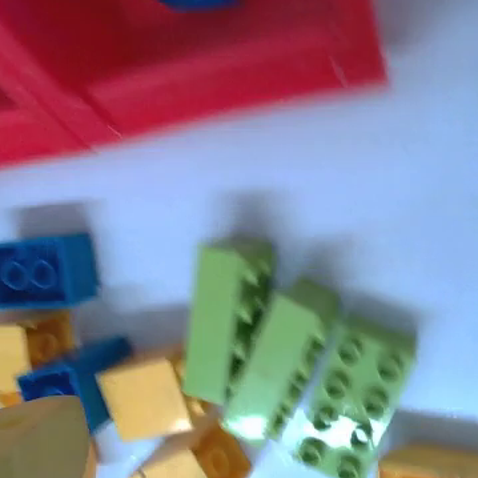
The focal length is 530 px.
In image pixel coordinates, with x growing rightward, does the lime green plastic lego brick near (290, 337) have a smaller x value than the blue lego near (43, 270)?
no
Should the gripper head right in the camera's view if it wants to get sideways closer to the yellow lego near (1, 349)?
no
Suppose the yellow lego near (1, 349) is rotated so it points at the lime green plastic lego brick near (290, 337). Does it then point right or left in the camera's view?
right
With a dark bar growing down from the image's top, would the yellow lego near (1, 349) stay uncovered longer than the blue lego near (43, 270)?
yes
